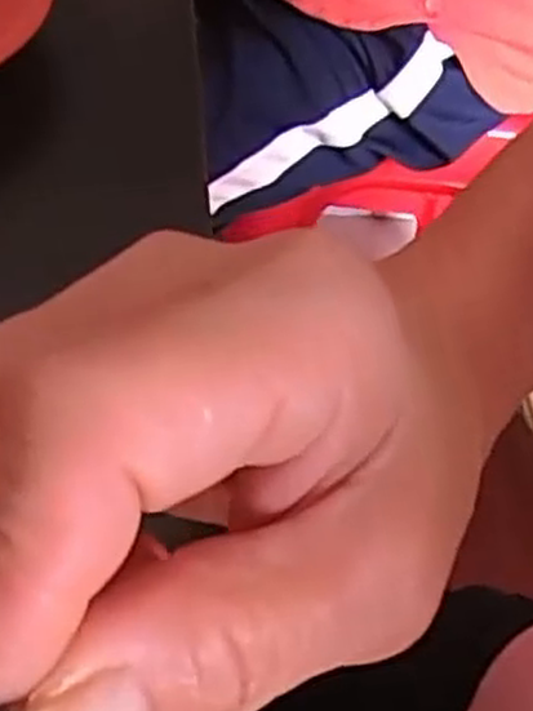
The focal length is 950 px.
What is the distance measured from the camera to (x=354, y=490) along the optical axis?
147 millimetres

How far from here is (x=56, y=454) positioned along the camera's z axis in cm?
11.5

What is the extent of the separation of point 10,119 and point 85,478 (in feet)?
0.767

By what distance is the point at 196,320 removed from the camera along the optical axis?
12.6 centimetres

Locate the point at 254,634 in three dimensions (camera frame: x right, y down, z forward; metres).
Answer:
(-0.002, 0.036, 0.133)

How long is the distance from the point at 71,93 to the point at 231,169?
0.407m

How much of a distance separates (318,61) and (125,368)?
0.671 m

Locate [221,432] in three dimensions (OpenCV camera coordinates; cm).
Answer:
(-0.6, 1.0, 12.4)

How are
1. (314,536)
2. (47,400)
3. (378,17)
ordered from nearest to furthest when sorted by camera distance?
(47,400)
(314,536)
(378,17)

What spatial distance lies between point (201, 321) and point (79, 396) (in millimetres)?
20

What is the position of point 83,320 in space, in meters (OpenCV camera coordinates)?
(-0.025, -0.005, 0.130)

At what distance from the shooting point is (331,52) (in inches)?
29.44

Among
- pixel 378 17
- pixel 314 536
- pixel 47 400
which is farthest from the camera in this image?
pixel 378 17

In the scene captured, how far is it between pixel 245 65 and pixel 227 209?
0.119 m

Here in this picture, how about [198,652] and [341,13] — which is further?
[341,13]

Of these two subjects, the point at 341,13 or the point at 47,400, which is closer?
the point at 47,400

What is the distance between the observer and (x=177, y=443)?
0.121m

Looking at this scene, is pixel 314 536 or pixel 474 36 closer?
pixel 314 536

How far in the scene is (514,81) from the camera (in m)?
0.834

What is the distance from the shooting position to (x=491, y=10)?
0.777 m

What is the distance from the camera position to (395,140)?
2.627 feet

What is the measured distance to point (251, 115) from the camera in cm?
73.6

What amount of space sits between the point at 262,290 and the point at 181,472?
2.7 cm
